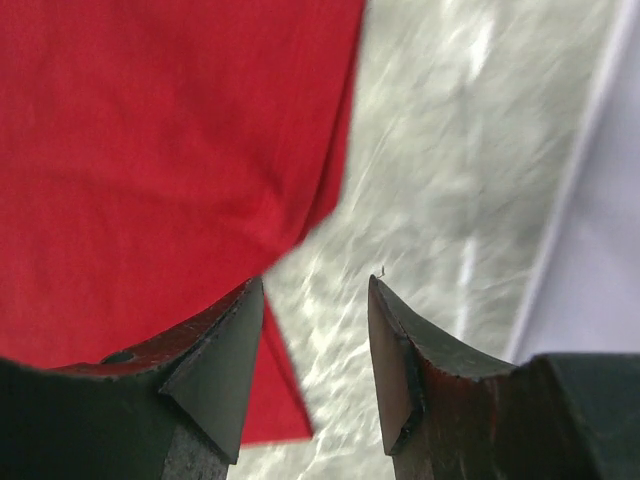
Counting only the direction the gripper points, the red cloth @ 174,129 is ahead of the jaw tips by 7.8 cm.
The off-center distance of the red cloth @ 174,129 from the gripper centerline is 6.9 cm to the left.
